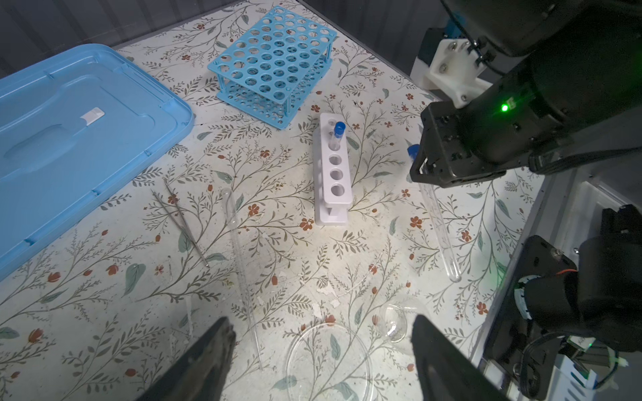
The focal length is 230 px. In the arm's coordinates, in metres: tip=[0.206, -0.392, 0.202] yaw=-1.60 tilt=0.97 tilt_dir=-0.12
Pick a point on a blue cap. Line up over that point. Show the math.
Blue cap: pixel (339, 127)
Spot straight below the gripper: (298, 332)
Gap right in the image ≈ 0.037 m
Gap up in the image ≈ 0.201 m
Image right, in the arm's axes = (cos(yaw), sin(yaw)) = (cos(-1.60), sin(-1.60)) = (-0.029, -1.000)
Image up, in the arm's axes = (-sin(yaw), cos(yaw)) = (1.000, -0.029)
Move = gap right × image right + gap up × image up = 0.037 × (-0.029, -1.000) + 0.201 × (1.000, -0.029) = (0.200, -0.043) m
Target = tip + move = (0.206, -0.392) + (0.200, -0.043) = (0.406, -0.435) m
Length of the move = √(0.200² + (-0.043)²) = 0.205 m
Lined up before moving (within 0.02 m)? 0.205 ≥ 0.02, so no
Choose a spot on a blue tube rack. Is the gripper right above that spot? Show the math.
Blue tube rack: pixel (271, 69)
Spot straight below the gripper: (298, 332)
Gap right in the image ≈ -0.059 m
Gap up in the image ≈ 0.334 m
Image right, in the arm's axes = (cos(yaw), sin(yaw)) = (cos(-1.60), sin(-1.60)) = (-0.029, -1.000)
Image up, in the arm's axes = (-sin(yaw), cos(yaw)) = (1.000, -0.029)
Move = gap right × image right + gap up × image up = -0.059 × (-0.029, -1.000) + 0.334 × (1.000, -0.029) = (0.336, 0.049) m
Target = tip + move = (0.206, -0.392) + (0.336, 0.049) = (0.542, -0.343) m
Length of the move = √(0.336² + 0.049²) = 0.340 m
Lined up (within 0.02 m)? 0.340 ≥ 0.02, so no
